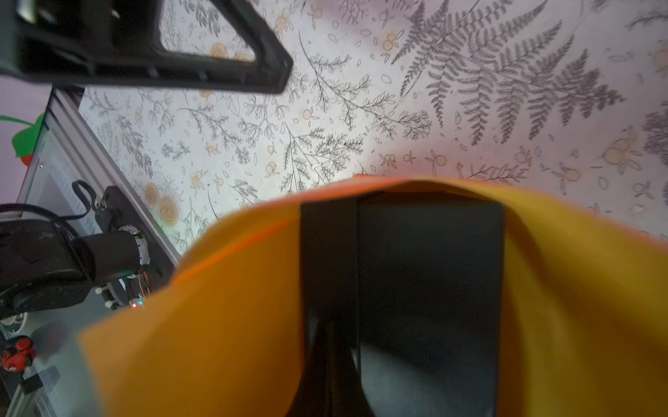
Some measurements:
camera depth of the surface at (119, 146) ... 35.7 centimeters
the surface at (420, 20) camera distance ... 19.9 centimeters
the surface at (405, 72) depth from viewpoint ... 20.6 centimeters
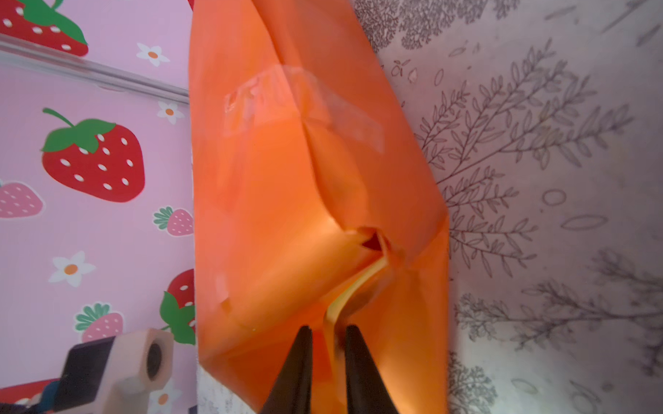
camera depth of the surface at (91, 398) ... 12.6 centimeters
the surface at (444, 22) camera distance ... 12.4 centimeters
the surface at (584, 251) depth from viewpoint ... 8.7 centimeters
